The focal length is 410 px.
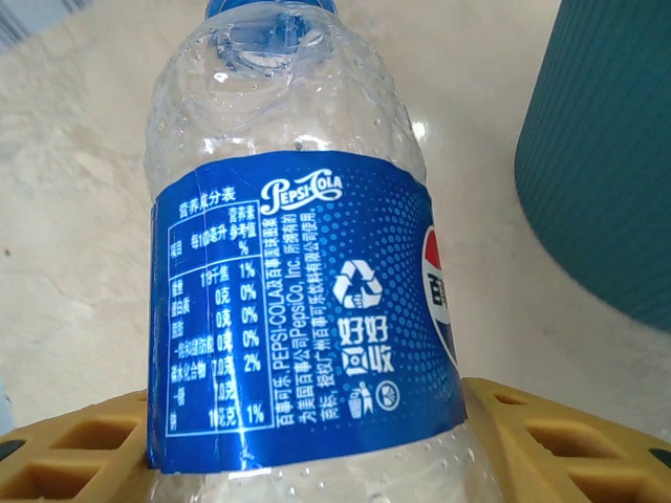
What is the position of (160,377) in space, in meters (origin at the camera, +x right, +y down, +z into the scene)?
(-0.026, 0.019, 0.061)

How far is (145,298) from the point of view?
0.838 feet

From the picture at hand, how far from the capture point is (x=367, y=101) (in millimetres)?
75

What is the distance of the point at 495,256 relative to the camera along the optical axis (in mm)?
241

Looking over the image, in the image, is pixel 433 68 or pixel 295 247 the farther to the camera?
pixel 433 68

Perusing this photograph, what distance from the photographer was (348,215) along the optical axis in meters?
0.063

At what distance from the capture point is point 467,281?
23.6 centimetres

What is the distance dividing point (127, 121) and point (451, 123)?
24.8 cm

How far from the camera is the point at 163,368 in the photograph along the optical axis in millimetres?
61

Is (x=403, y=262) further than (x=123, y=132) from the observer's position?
No

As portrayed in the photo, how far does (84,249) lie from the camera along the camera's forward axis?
27.6 centimetres

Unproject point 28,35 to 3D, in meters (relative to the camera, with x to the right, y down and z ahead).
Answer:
(-0.289, -0.203, 0.390)

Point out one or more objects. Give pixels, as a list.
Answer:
- clear bottle (304, 262)

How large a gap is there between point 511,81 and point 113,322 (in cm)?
31.4

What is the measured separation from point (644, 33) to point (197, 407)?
0.158 meters

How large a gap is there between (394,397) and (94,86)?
0.390 meters

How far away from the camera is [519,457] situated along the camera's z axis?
6.2cm

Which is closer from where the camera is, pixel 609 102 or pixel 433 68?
pixel 609 102
